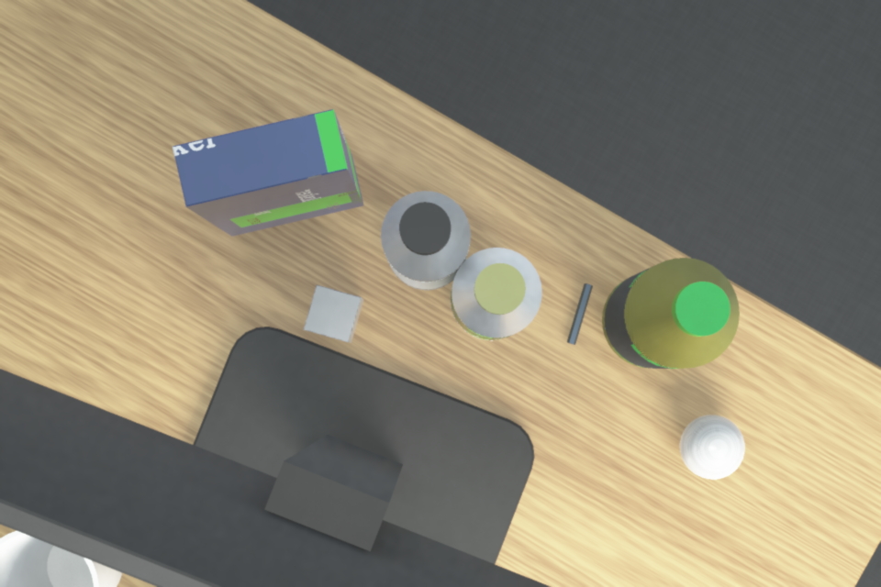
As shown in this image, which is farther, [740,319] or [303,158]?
[740,319]

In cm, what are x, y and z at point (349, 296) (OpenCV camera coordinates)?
(-6.1, 0.2, 93.0)

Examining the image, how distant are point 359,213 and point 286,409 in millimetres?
143

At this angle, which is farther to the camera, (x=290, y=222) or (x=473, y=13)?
(x=473, y=13)

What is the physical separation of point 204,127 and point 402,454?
0.264m

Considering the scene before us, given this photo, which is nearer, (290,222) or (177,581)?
(177,581)

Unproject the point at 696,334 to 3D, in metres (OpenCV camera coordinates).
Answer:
(0.140, 0.022, 0.767)

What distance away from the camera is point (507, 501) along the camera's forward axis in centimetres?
94.4

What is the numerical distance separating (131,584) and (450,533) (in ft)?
0.720

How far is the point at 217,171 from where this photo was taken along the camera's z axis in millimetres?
787

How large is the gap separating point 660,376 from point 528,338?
94mm

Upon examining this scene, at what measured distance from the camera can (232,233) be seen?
0.947 metres

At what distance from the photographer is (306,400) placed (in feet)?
3.109

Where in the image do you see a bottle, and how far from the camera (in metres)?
(496,293), 0.820 metres

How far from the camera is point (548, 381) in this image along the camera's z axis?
95.9 cm

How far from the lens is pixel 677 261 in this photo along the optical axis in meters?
0.823

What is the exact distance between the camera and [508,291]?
820 mm

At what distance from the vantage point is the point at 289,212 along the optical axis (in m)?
0.909
